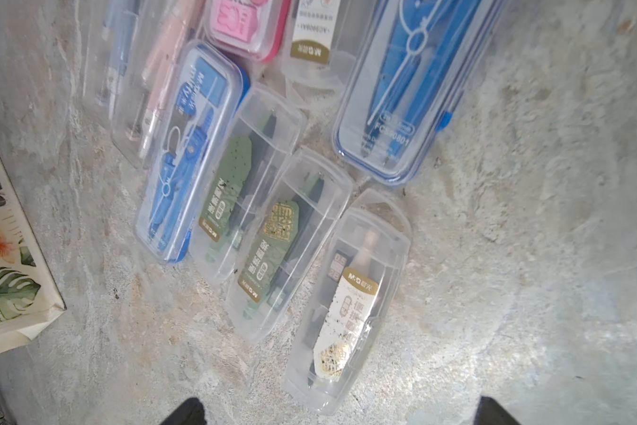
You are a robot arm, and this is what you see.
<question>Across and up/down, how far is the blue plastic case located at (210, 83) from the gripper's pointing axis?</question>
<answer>left 8.4 centimeters; up 7.3 centimeters</answer>
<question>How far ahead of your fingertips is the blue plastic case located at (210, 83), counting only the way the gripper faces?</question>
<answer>16.5 centimeters</answer>
